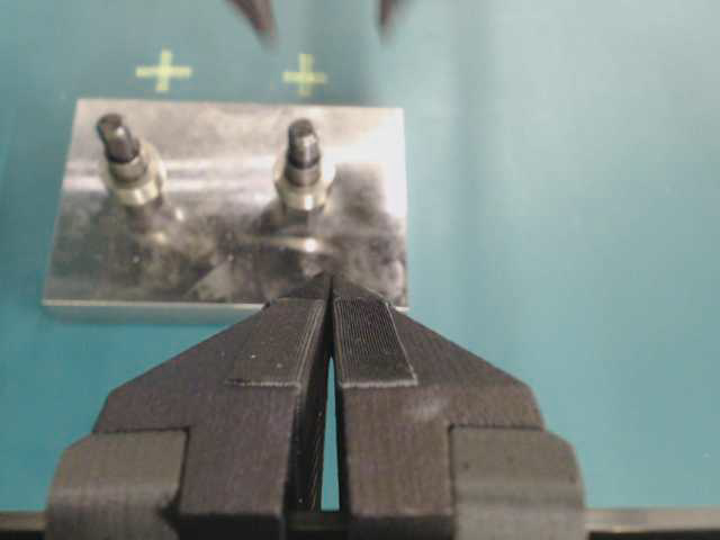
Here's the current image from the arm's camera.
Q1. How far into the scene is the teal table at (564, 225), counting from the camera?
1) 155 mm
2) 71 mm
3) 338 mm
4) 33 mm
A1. 3

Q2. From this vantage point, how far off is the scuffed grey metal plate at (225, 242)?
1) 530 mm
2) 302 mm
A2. 2

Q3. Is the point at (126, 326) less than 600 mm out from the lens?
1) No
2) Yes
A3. 2

